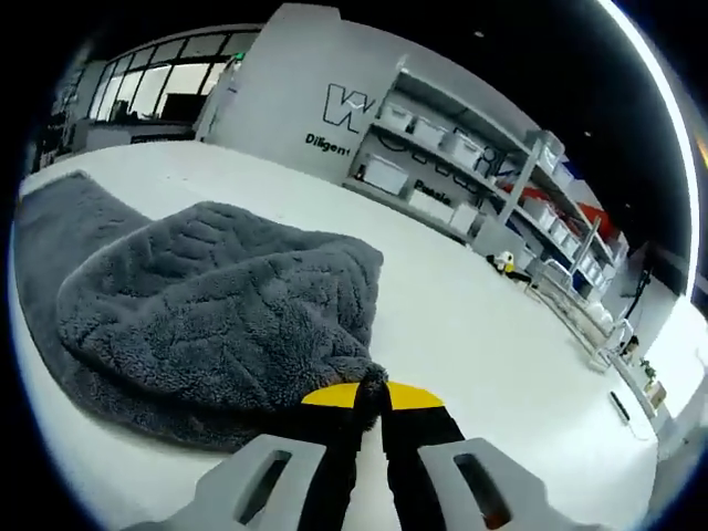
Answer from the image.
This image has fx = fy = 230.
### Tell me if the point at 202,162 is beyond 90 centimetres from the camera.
no

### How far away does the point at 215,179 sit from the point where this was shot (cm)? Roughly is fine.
~35 centimetres

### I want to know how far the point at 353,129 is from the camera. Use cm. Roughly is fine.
~214 centimetres

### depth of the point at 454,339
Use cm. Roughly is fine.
~24 centimetres

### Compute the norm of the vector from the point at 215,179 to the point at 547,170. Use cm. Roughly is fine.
~274 centimetres

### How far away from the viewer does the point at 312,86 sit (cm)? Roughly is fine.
~184 centimetres

